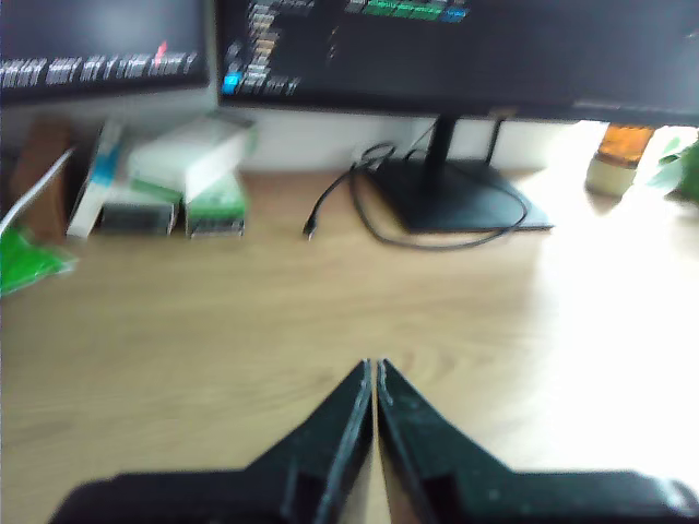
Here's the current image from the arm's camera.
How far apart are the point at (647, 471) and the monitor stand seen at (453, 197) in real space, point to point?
34.7cm
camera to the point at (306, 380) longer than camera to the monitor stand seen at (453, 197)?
no
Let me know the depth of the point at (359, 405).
10.4cm
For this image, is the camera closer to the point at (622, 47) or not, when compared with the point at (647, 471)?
no
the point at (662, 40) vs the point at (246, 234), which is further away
the point at (662, 40)
